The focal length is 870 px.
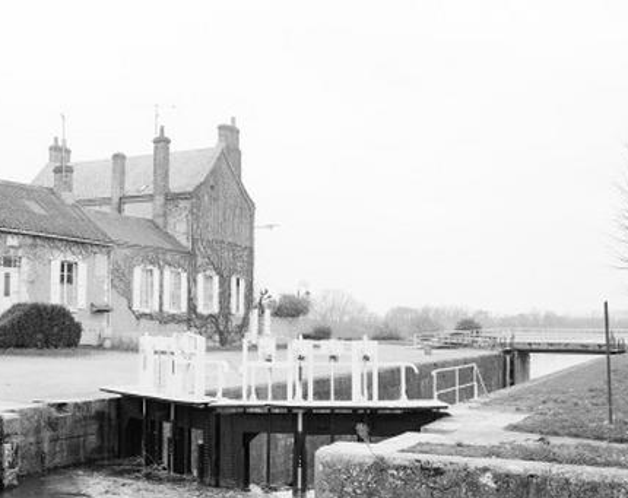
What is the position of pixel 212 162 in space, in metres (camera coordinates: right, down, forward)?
(-4.35, -3.67, 37.04)

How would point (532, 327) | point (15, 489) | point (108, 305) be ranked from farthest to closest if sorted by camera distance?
point (532, 327) > point (108, 305) > point (15, 489)

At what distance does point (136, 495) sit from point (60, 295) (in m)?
16.7

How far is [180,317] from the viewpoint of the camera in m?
33.9

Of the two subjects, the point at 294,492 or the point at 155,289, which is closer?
the point at 294,492

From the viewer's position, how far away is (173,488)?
38.6 feet

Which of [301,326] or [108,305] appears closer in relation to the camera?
[108,305]

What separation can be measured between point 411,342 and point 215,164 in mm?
14831

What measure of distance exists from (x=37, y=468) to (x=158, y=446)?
8.00ft

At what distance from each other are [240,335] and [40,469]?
2526cm

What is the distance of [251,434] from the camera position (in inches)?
489

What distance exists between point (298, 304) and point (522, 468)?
30555 mm

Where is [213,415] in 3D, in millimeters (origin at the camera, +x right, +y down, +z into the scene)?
(-1450, 2414, 12405)

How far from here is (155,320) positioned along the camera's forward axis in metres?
32.3

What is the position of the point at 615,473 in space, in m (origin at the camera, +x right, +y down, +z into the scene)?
(2.58, 1.94, 7.67)

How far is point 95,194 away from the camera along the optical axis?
38.9 m

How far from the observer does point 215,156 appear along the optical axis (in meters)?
37.4

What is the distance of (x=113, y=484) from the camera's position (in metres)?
11.8

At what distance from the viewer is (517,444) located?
9011 mm

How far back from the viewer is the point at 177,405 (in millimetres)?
13126

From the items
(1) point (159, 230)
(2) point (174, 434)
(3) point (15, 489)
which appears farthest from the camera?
(1) point (159, 230)

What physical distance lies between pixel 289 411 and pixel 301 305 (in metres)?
26.3

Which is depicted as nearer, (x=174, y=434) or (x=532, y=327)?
(x=174, y=434)
